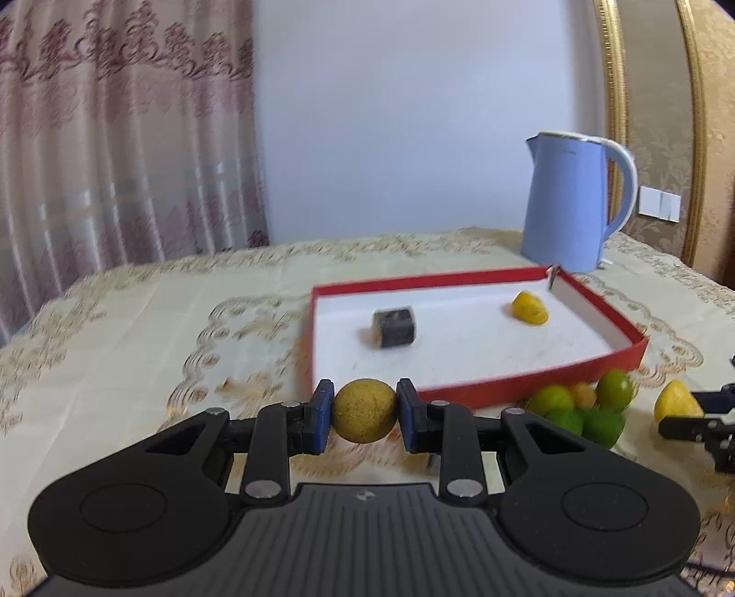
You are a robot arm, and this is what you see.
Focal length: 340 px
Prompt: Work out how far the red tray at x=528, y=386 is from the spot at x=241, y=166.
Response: 130.8 cm

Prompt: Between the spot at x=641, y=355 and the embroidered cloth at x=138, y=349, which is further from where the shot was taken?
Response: The embroidered cloth at x=138, y=349

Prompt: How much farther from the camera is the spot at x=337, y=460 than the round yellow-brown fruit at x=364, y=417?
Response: 8.7 cm

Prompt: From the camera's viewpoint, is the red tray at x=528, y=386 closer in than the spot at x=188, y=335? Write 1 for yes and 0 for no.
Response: 1

